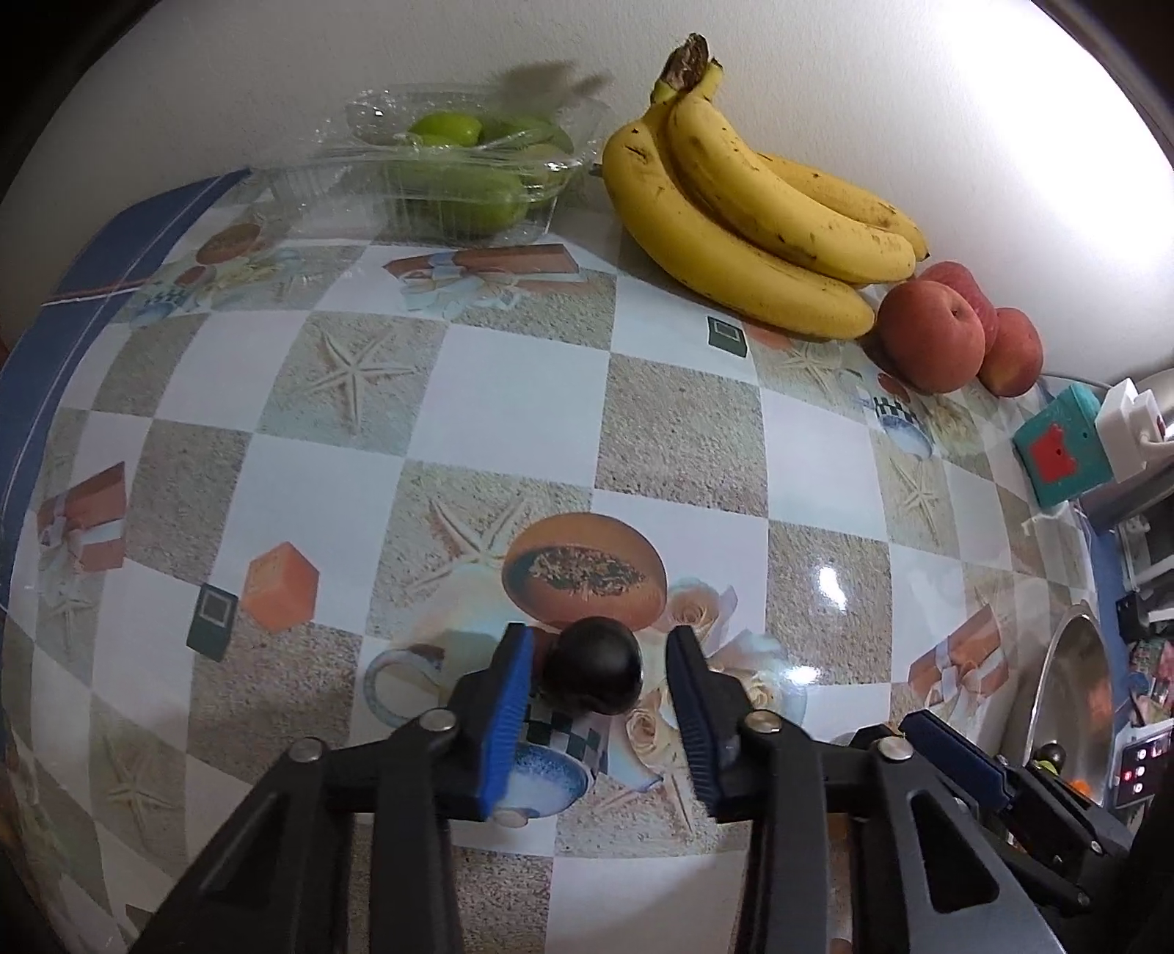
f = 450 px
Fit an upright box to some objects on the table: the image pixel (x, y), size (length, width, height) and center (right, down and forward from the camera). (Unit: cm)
black ball: [593, 664]; [2.6, 2.6, 2.0]; [0.0, 5.4, 11.8] cm

